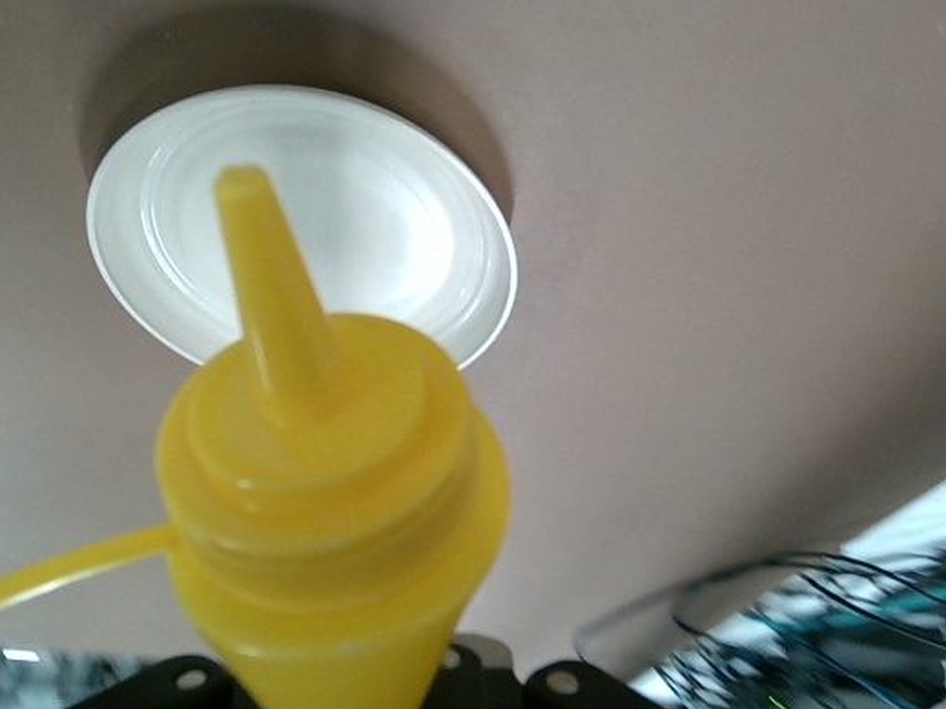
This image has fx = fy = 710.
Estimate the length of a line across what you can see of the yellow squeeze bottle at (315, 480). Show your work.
Real span ≈ 4.8 cm
Endpoints: (157, 445), (504, 523)
Span in the image = sqrt((504 - 157)^2 + (523 - 445)^2) = 356 px
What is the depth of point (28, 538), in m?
0.70
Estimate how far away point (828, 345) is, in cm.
40.6
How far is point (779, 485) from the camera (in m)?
0.55
